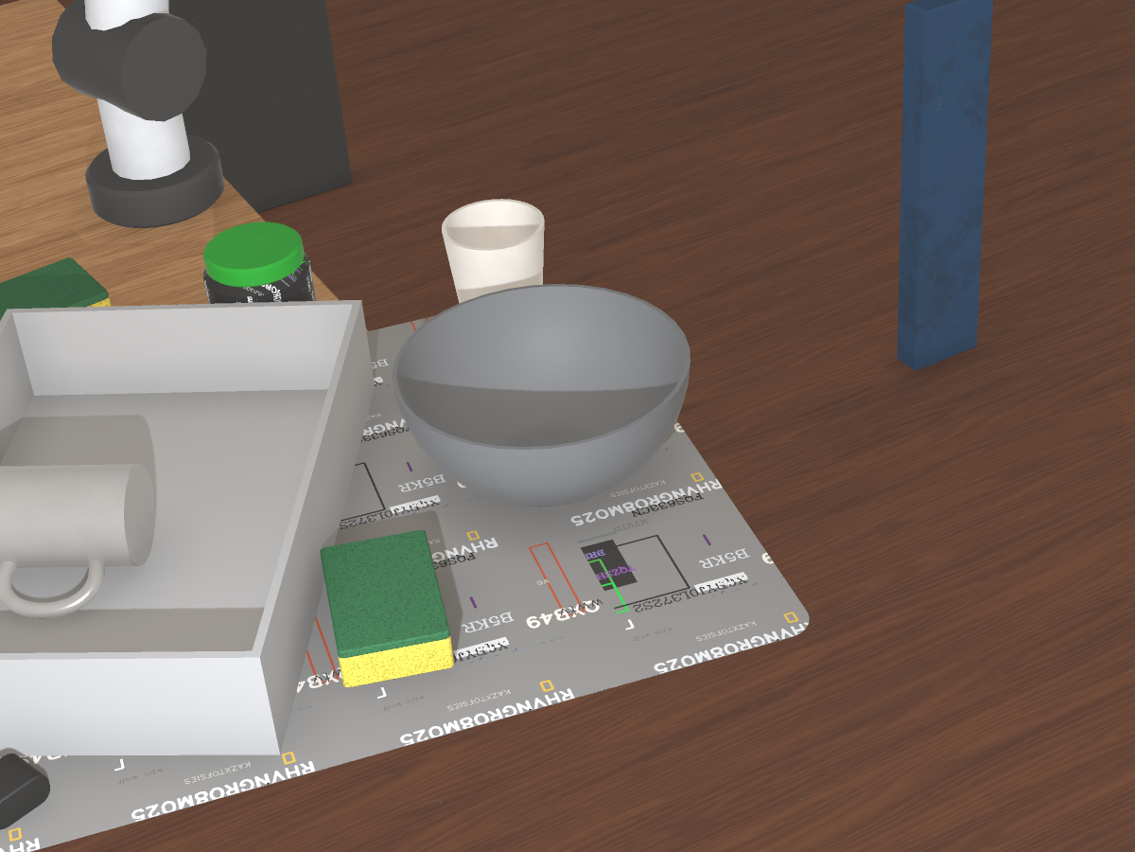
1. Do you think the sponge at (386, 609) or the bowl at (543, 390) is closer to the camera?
the sponge
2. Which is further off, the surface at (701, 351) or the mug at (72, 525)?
the surface at (701, 351)
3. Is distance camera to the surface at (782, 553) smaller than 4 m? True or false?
true
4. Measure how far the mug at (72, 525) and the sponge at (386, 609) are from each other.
approximately 0.21 m
